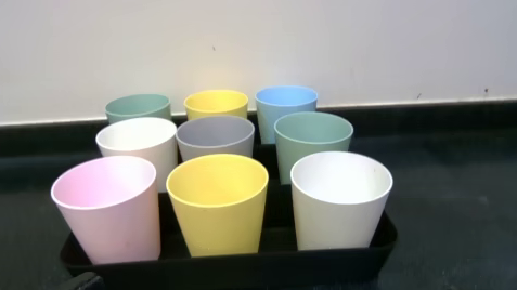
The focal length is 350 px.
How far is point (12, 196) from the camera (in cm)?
41.8
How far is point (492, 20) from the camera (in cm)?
45.2
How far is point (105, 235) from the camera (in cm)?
25.1
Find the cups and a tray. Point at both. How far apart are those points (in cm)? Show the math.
Cups: at (218, 188), depth ≈ 30.7 cm
Tray: at (229, 268), depth ≈ 26.8 cm
Offset in the image plane ≈ 6.3 cm
Depth offset = 30.7 - 26.8 = 3.9 cm
Straight-line distance = √(offset in the image plane² + depth offset²) = √(6.3² + 3.9²) = 7.4 cm
